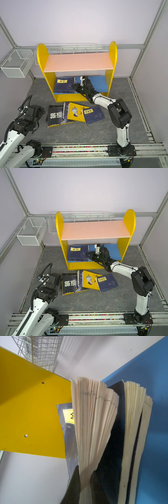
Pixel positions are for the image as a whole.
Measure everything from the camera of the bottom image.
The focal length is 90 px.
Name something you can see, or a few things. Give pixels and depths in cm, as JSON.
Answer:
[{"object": "pages", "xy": [92, 423], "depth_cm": 7.8}]

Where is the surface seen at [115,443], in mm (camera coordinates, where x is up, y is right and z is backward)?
(-24, 34, -102)

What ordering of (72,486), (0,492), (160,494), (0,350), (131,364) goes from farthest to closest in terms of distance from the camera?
(0,492)
(0,350)
(131,364)
(160,494)
(72,486)

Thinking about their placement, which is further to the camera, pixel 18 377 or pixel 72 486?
pixel 18 377

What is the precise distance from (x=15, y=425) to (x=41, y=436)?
0.059 metres

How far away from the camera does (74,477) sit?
7.5cm

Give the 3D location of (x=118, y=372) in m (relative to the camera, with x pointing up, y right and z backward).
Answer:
(0.089, 0.069, -0.186)

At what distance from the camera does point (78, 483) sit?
71 mm

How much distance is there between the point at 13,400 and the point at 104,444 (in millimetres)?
224

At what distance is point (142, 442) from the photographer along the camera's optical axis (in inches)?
4.20

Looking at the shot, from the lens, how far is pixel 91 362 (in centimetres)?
41.0

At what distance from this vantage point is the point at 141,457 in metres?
0.109

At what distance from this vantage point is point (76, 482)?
71 millimetres

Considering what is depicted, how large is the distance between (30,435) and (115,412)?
20.9cm

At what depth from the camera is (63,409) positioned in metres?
0.199

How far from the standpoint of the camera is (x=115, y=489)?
0.317 ft

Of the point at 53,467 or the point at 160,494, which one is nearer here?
the point at 160,494

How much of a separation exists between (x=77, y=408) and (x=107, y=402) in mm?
26
